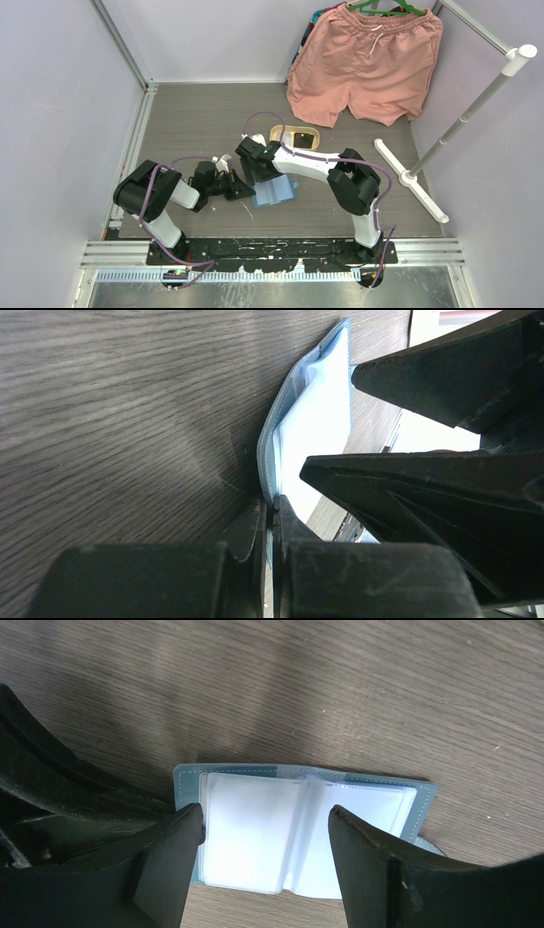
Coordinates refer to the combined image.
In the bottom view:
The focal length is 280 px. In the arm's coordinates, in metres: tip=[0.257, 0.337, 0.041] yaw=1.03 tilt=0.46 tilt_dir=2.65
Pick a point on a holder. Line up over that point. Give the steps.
Holder: at (308, 832)
Going straight down, the gripper lands at: (263, 797)
Gap right in the image ≈ 0.028 m
Gap up in the image ≈ -0.027 m
Image right, in the arm's axes = (cos(yaw), sin(yaw)) = (cos(1.03), sin(1.03)) = (0.515, 0.857)
Image up, in the arm's axes = (-sin(yaw), cos(yaw)) = (-0.857, 0.515)
Move = gap right × image right + gap up × image up = 0.028 × (0.515, 0.857) + (-0.027) × (-0.857, 0.515) = (0.038, 0.010) m
New position = tip + move = (0.257, 0.337) + (0.038, 0.010) = (0.295, 0.347) m
Distance to move = √(0.038² + 0.010²) = 0.039 m
Lined up before moving (within 0.02 m)? 0.039 ≥ 0.02, so no
